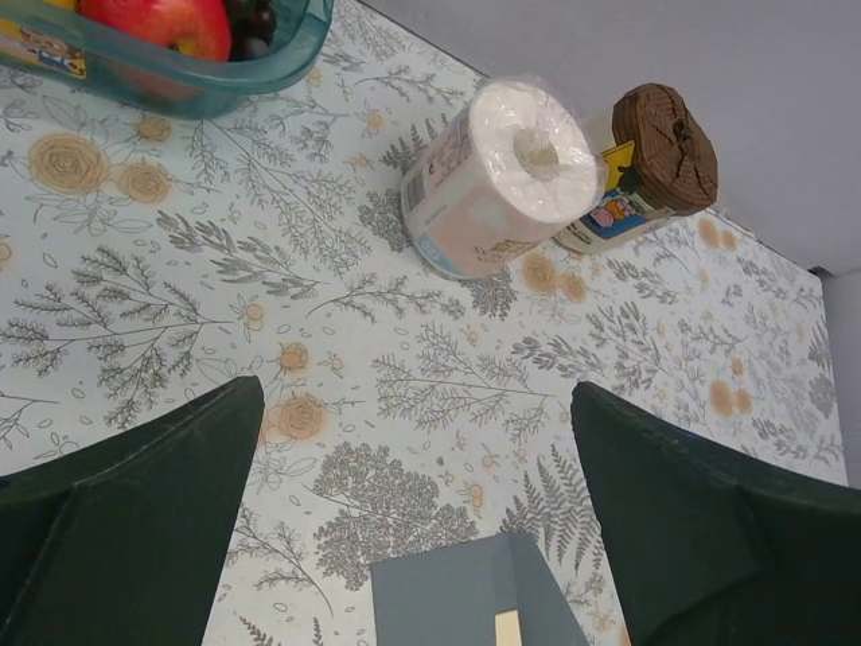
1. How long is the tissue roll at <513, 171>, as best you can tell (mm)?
Looks like 140 millimetres.
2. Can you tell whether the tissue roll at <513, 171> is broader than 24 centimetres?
no
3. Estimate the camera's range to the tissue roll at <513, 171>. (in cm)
Approximately 33.1 centimetres.
